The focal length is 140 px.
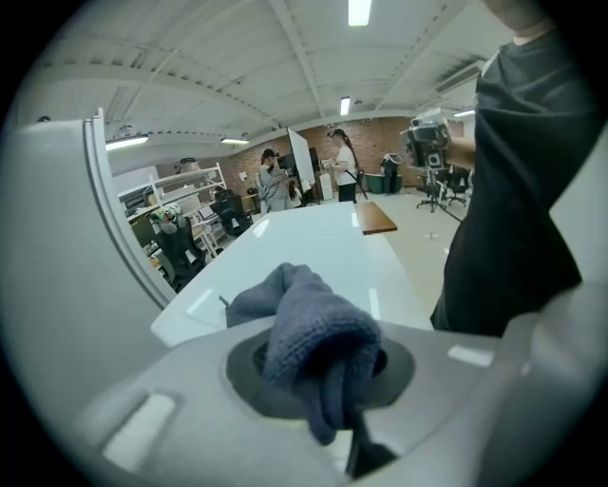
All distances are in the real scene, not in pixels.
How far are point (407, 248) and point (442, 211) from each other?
1688 mm

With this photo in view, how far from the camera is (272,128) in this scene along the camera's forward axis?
400.4 cm

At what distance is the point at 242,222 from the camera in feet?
8.025

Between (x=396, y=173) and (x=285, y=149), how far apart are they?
360.8 centimetres

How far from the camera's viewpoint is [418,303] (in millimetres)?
340

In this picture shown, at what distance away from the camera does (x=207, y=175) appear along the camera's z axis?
3366 mm

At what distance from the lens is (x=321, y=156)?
4218 mm

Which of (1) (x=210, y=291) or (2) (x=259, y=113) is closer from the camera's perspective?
(1) (x=210, y=291)

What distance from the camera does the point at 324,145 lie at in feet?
13.323

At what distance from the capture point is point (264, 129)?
3.907 metres

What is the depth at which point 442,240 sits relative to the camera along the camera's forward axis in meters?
1.575

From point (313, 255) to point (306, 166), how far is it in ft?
7.523

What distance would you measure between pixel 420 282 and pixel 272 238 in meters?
1.517

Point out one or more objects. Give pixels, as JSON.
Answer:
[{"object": "cloth", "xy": [313, 347]}]

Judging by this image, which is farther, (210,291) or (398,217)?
(398,217)

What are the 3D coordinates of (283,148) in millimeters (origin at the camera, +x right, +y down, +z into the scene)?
(-892, -3172, 4326)

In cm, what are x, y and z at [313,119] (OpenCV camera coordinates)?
(10.2, -393.9, 376.5)

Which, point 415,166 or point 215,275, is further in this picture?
point 415,166
